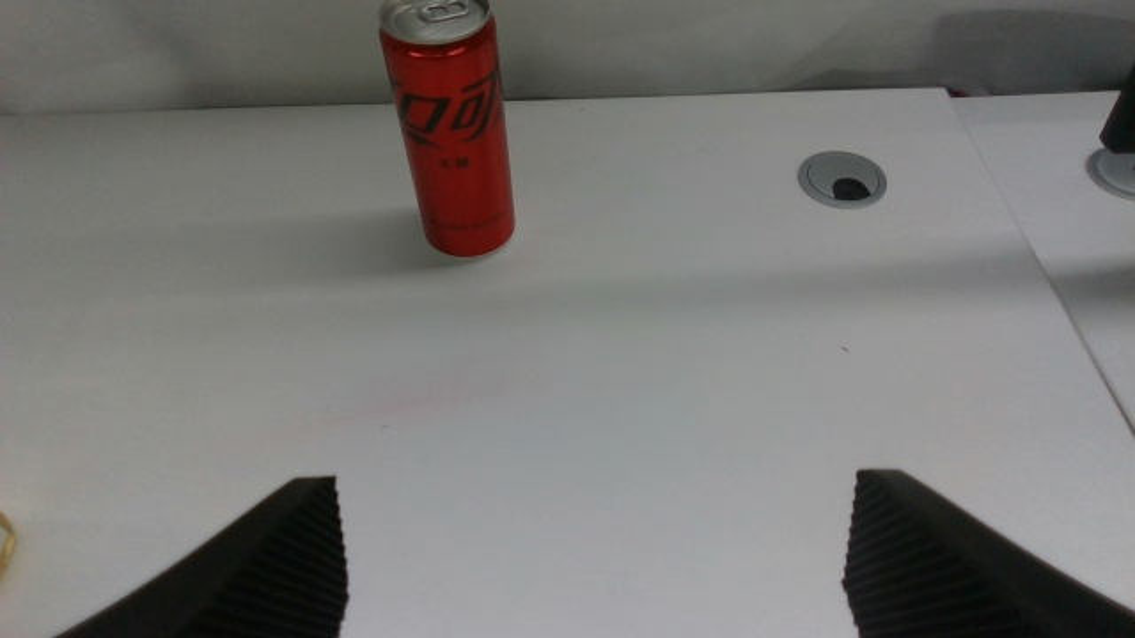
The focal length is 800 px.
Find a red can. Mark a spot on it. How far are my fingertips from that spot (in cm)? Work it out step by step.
Where the fingertips would meet: pixel (605, 539), depth ≈ 11.9 cm
Red can: pixel (449, 123), depth ≈ 40.5 cm
Ahead = object depth - fingertip depth = 40.5 - 11.9 = 28.6 cm
Right of the fingertips ≈ -6.1 cm
Down from the fingertips ≈ -13.4 cm
Straight-line distance = √(ahead² + right² + down²) = √(28.6² + (-6.1)² + (-13.4)²) = 32.2 cm
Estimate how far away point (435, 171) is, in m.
0.43
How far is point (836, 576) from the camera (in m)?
0.35
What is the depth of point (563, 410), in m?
0.41
